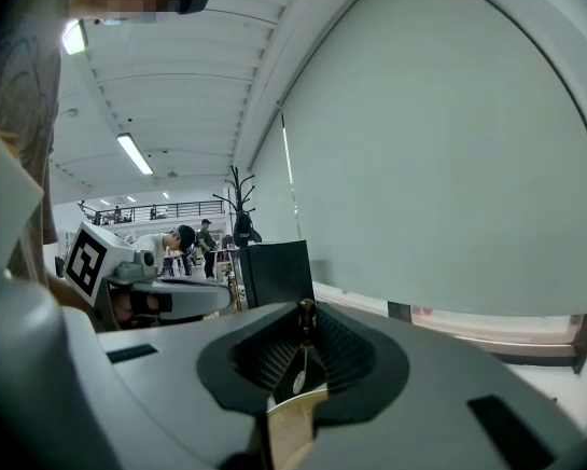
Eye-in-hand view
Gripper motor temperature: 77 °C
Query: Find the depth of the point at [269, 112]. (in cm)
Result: 171.7 cm.
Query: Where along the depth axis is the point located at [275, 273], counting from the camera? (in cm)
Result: 88.2 cm.
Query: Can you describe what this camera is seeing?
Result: The view is from a gripper with dark, ribbed fingers, looking low across a grey surface in a large, bright indoor space. Big pale blinds or panels run along the right side, and a white device with a black-and-white square marker sits on the left. In the background there are people, a black stand with branching hooks and a railed upper level.
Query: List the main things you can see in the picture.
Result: Gripper fingers, grey surface, square marker, people, coat stand, black panel, pale blinds, ceiling lights, railing
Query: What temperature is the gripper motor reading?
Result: The gripper motor is reading 77 °C.
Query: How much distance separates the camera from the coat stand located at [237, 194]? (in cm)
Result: 134.9 cm.
